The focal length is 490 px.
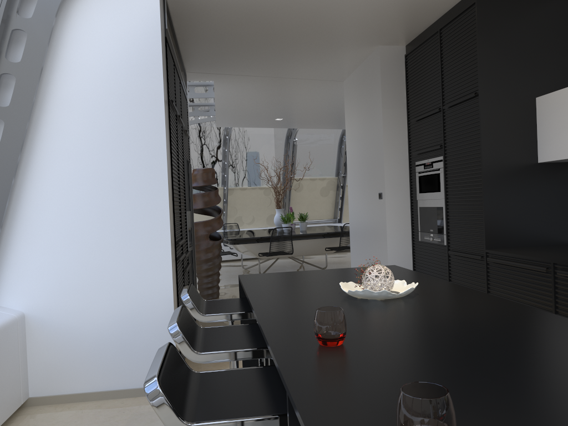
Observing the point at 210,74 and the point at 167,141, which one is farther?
the point at 210,74

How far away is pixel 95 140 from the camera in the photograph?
3333 mm

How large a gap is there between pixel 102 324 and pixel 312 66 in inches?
153

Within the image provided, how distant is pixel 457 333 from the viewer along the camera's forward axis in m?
1.52

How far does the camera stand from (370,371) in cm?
121

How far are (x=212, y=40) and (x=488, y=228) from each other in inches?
120

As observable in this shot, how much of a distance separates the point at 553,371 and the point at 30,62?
131 inches

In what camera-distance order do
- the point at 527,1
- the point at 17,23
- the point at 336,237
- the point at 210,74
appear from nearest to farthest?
the point at 17,23 → the point at 527,1 → the point at 210,74 → the point at 336,237

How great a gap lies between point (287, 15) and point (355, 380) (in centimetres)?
374

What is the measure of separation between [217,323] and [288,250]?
3573 mm

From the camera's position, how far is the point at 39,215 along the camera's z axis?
3.29 meters

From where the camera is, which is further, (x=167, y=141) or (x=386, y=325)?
(x=167, y=141)

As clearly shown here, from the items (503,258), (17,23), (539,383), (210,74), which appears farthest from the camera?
(210,74)

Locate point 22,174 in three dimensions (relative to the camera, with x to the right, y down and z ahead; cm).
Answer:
(-174, -26, 328)

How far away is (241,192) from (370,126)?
6.47 metres

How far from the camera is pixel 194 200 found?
6.74 meters

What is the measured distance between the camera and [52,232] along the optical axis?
3304 mm

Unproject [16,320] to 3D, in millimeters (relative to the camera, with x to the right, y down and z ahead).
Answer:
(-1715, 688, 3152)

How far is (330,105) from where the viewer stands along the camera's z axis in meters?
8.21

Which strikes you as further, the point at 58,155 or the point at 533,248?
the point at 533,248

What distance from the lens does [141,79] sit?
337 cm

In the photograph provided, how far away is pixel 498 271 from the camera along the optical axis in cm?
369

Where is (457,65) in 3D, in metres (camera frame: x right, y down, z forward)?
(1.47, -1.25, 4.16)
